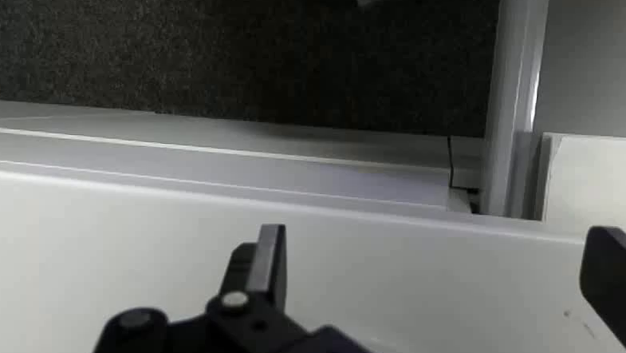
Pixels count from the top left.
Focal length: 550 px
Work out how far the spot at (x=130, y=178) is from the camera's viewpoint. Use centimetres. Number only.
34.3
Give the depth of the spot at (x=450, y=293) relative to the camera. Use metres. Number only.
0.285
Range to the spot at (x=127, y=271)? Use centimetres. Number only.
33.2
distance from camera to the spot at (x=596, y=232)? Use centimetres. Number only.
15.2
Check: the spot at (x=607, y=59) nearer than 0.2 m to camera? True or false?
false
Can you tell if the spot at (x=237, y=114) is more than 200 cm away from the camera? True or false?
false
